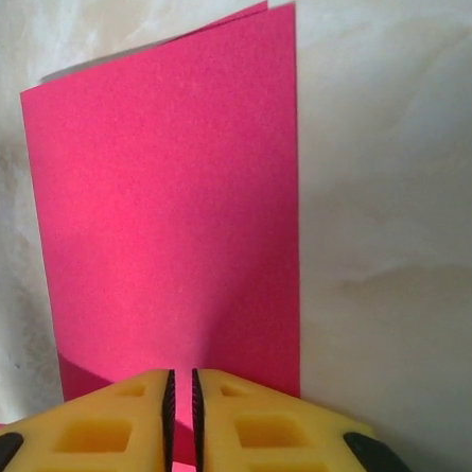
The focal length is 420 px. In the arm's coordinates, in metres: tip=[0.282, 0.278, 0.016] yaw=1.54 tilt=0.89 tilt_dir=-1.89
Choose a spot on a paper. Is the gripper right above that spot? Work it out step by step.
Paper: at (162, 146)
Going straight down, the gripper lands at: (207, 377)
Offset right in the picture ≈ -0.014 m
Offset up in the picture ≈ 0.053 m
Picture right, in the arm's axes = (cos(yaw), sin(yaw)) = (cos(1.54), sin(1.54)) = (0.031, 1.000)
Picture up, in the arm's axes = (-sin(yaw), cos(yaw)) = (-1.000, 0.031)
Move = offset right × picture right + offset up × picture up = -0.014 × (0.031, 1.000) + 0.053 × (-1.000, 0.031) = (-0.053, -0.012) m
Goal = tip + move = (0.282, 0.278) + (-0.053, -0.012) = (0.229, 0.266) m
Distance to move = √((-0.053)² + (-0.012)²) = 0.054 m
Lined up (within 0.02 m)? 0.054 ≥ 0.02, so no
